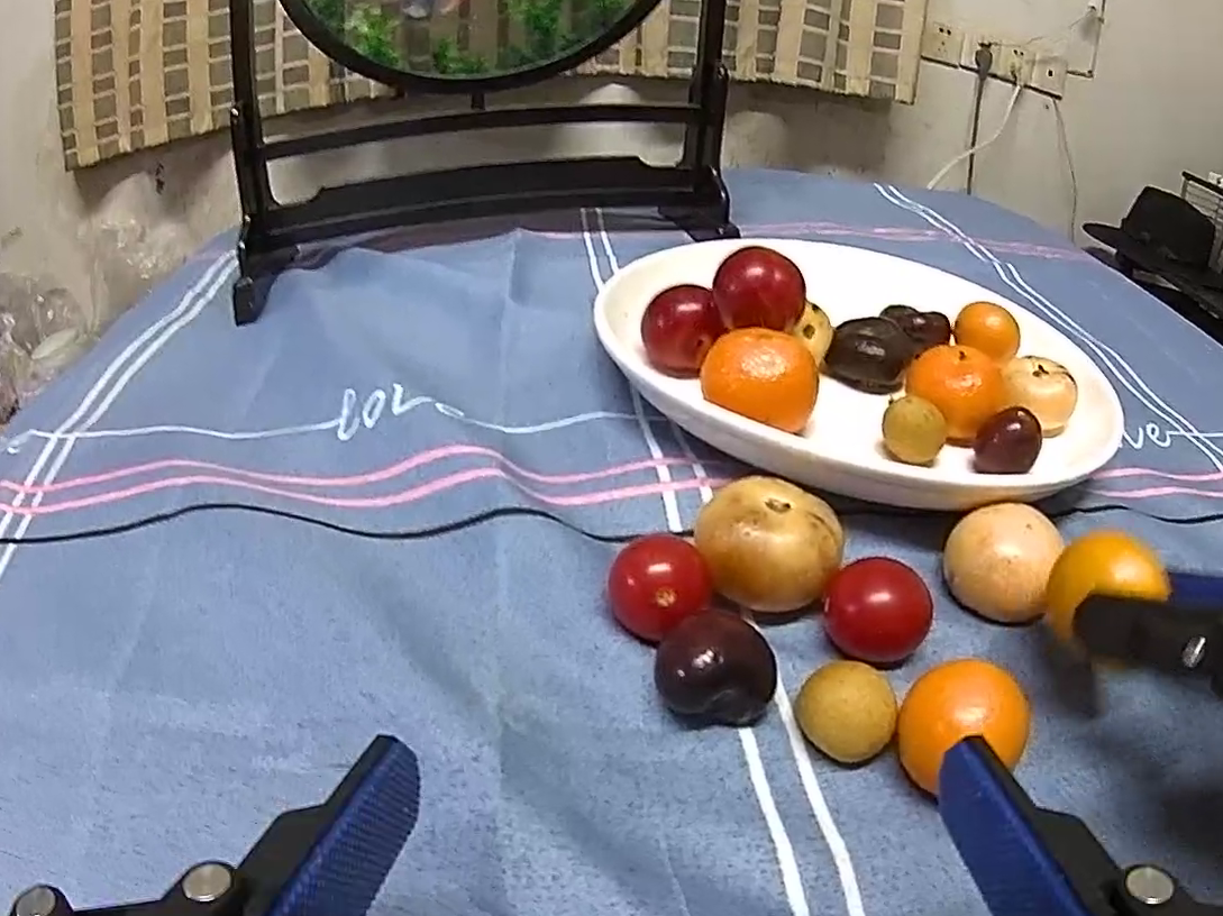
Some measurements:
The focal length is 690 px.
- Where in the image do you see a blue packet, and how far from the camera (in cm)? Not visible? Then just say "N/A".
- N/A
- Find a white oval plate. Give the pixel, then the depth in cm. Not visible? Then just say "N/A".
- (x=901, y=482), 21.5cm
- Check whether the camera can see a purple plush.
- nope
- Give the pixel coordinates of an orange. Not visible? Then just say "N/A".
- (x=961, y=718)
